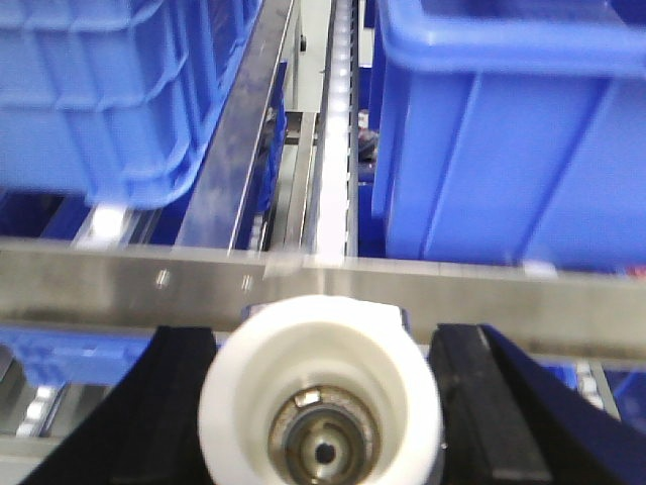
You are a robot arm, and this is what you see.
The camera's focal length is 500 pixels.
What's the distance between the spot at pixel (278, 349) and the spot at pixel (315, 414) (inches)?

0.6 in.

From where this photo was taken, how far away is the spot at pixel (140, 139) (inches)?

12.5 in.

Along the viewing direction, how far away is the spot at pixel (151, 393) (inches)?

3.4 in.

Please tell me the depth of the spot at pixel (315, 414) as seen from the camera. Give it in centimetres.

10.0 cm.

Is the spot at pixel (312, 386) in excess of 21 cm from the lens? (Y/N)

N.

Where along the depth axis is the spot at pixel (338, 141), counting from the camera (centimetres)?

48.9 cm.

